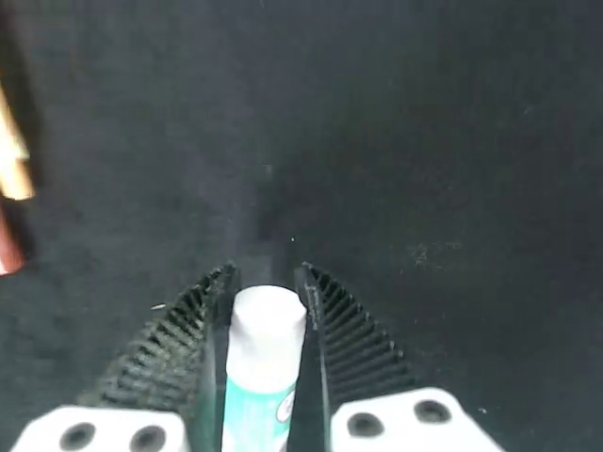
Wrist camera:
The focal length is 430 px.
<question>What distance is the white-capped teal tube at (265, 351) from the camera at, in centimetres? Answer in JSON.</question>
<answer>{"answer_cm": 12.1}</answer>
<question>What distance is the point at (182, 371) from the camera at, in centimetres? Answer in JSON.</question>
<answer>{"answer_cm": 8.9}</answer>
<question>What distance is the point at (241, 423) from the camera at, in centimetres? Answer in JSON.</question>
<answer>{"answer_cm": 13.2}</answer>
<question>What distance is the point at (578, 141) from the camera at, in centimetres? Answer in JSON.</question>
<answer>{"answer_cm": 13.4}</answer>
<question>What distance is the point at (32, 292) from the camera at, in centimetres? Answer in JSON.</question>
<answer>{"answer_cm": 13.8}</answer>
<question>What distance is the point at (497, 410) from the camera at, in centimetres? Answer in JSON.</question>
<answer>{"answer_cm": 16.3}</answer>
<question>Give me the depth of the point at (572, 313). (in centimetres) Answer in JSON.</question>
<answer>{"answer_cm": 15.2}</answer>
<question>Say how far the point at (525, 237) is from the white-capped teal tube at (265, 351). (in centimetres) Answer in JSON.</question>
<answer>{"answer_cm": 9.3}</answer>
